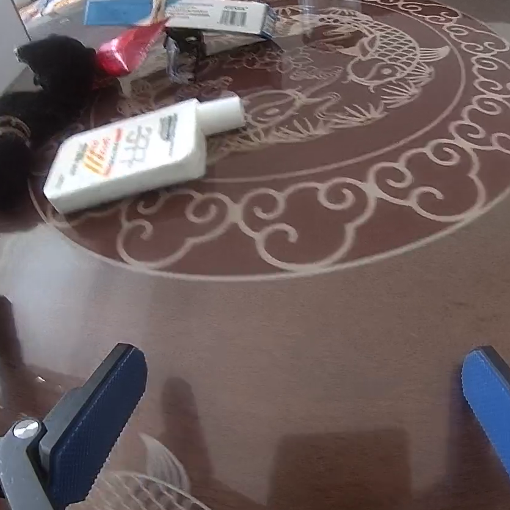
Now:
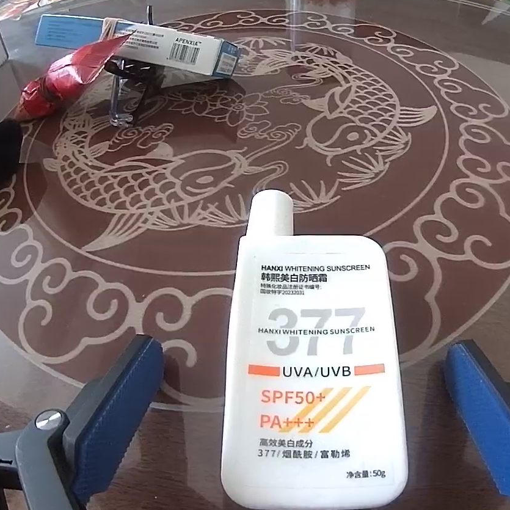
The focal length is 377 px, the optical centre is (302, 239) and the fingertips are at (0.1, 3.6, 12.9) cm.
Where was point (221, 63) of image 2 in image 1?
[266, 24]
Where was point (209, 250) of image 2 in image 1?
[289, 158]
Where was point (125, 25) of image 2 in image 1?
[174, 0]
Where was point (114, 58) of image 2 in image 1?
[167, 29]
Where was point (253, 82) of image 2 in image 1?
[291, 40]
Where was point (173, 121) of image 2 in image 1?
[230, 75]
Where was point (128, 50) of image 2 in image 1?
[180, 20]
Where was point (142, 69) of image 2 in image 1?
[188, 39]
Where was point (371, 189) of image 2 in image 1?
[410, 105]
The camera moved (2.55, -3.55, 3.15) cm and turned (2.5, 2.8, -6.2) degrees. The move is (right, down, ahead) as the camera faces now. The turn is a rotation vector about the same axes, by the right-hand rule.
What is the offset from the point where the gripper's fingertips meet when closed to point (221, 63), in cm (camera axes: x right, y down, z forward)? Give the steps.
Same point in image 1: (266, 24)
Lens distortion: too large to triangulate
Depth by eye ≈ 19.0 cm
Right of the camera ≈ -4.5 cm
Down from the camera ≈ -9.8 cm
Offset = (right, down, depth) - fingertips = (-4.5, -9.8, 19.0) - (0.1, 3.6, 12.9) = (-4.6, -13.4, 6.1) cm
Between the fingers? no
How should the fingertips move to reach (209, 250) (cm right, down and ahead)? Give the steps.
Same point in image 1: (289, 158)
Lens distortion: small
Without the rotation = (289, 158) rotated by (-2.5, -2.8, 6.2) degrees = (279, 173)
Parallax in y = 173 - 250 = -77 px
Pixels from centre = 173 - 239 = -66 px
Depth = (focal length * move down - pixels from centre * move ahead) / parallax = (377 * (-3.55) - (-66) * 3.15) / (-77) = (-1338.35 - (-207.9)) / (-77) = -1130.45 / (-77) = 14.7 cm
Right of the camera = (x - centre x) * depth / focal length = (209 - 302) * 14.7 / 377 = -3.6 cm
Down from the camera = (y - centre y) * depth / focal length = (250 - 239) * 14.7 / 377 = 0.4 cm
Offset = (right, down, depth) - fingertips = (-3.6, 0.4, 14.7) - (0.1, 3.6, 12.9) = (-3.7, -3.2, 1.8) cm
Between the fingers? no
